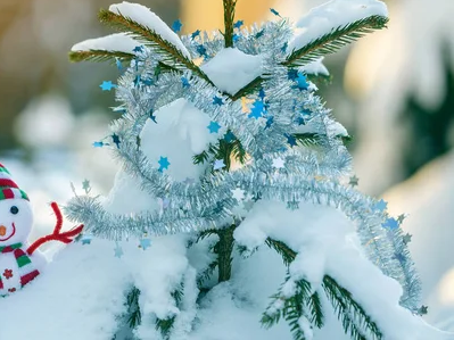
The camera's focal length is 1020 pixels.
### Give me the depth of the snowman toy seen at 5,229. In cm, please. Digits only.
91.6

